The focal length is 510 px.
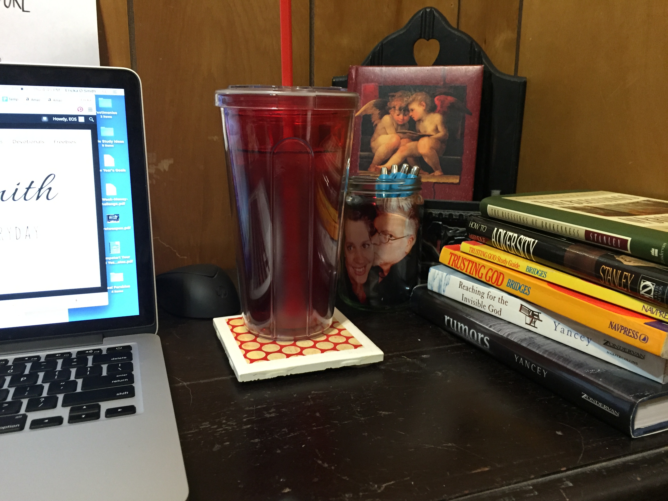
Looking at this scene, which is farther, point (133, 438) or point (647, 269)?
point (647, 269)

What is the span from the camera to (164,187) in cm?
70

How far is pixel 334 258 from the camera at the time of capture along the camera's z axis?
0.55 meters

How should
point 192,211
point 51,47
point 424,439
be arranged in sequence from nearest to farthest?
point 424,439 → point 51,47 → point 192,211

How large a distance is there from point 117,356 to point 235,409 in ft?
0.41

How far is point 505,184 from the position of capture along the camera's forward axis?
2.50 ft

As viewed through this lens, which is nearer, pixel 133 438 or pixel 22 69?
pixel 133 438

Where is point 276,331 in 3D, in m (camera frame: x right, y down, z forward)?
(-0.06, 0.08, 0.53)

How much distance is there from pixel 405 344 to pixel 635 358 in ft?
0.70

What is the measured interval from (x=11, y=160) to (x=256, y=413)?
32 cm

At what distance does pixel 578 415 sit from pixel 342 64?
57 centimetres

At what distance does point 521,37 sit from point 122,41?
0.58 m

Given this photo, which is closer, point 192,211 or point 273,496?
point 273,496

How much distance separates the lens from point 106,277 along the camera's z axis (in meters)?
0.51

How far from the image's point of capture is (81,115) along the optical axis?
0.48 m

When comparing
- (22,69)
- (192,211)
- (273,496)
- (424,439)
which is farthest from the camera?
(192,211)

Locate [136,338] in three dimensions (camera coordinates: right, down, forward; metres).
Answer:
(-0.20, 0.09, 0.51)

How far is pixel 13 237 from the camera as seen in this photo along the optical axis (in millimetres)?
476

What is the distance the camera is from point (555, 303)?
480mm

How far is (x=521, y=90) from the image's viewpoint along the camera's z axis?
2.41 feet

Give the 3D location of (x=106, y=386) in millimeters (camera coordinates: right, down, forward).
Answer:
(-183, 109, 410)

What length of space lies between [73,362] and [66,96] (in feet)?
0.80

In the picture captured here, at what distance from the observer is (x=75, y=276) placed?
49cm
